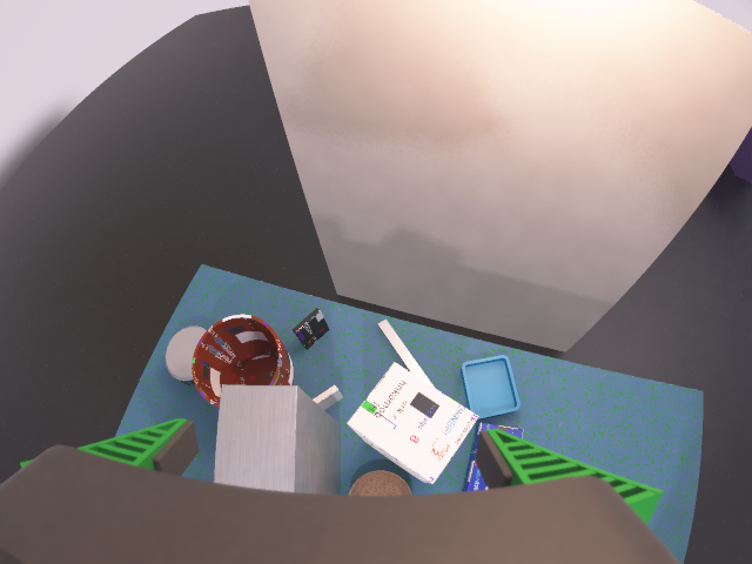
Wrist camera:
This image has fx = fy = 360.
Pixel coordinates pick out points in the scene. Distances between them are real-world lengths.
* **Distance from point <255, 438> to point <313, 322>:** 224 millimetres
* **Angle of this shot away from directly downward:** 31 deg
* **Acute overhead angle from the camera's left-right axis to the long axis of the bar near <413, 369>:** 59 deg
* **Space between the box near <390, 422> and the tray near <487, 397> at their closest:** 34 millimetres
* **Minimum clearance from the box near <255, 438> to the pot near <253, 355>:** 14 millimetres
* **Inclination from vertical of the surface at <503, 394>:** 90 deg
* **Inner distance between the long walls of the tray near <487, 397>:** 57 millimetres
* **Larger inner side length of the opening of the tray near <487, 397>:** 68 millimetres
